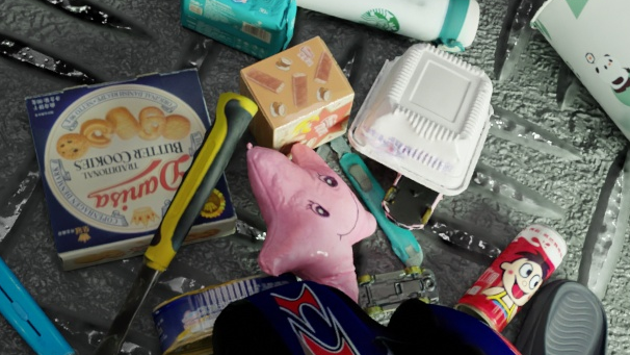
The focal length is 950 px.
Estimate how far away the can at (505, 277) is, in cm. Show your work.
Edges: (554, 230), (478, 317)
Physical span ≈ 12.0 cm
Span in pixels = sqrt((554 - 478)^2 + (317 - 230)^2) = 116 px
Distance = focal length * physical span / span in pixels = 950 * 12.0 / 116 = 98.3 cm
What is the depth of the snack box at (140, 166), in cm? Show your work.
Edges: (37, 160), (212, 121)
Physical span ≈ 18.4 cm
Span in pixels = sqrt((212 - 37)^2 + (160 - 121)^2) = 179 px
Distance = focal length * physical span / span in pixels = 950 * 18.4 / 179 = 97.7 cm
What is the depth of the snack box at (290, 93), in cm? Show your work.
Edges: (250, 128), (351, 84)
Physical span ≈ 11.5 cm
Span in pixels = sqrt((351 - 250)^2 + (128 - 84)^2) = 110 px
Distance = focal length * physical span / span in pixels = 950 * 11.5 / 110 = 99.3 cm
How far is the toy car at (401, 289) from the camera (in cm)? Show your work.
Edges: (358, 301), (437, 288)
Physical span ≈ 8.2 cm
Span in pixels = sqrt((437 - 358)^2 + (301 - 288)^2) = 80 px
Distance = focal length * physical span / span in pixels = 950 * 8.2 / 80 = 97.4 cm
